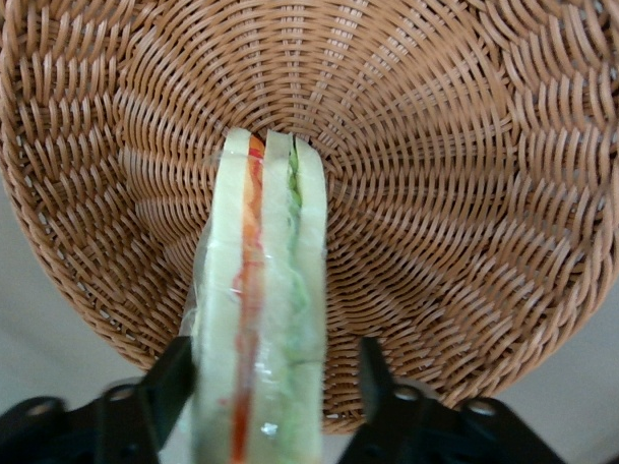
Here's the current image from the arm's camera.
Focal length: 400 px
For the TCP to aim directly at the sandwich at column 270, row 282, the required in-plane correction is 0 cm left and 3 cm up.
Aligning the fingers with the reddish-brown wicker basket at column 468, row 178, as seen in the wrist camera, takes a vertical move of 7 cm up.
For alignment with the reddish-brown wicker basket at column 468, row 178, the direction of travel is right.
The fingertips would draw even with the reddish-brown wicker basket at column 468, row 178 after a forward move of 5 cm.
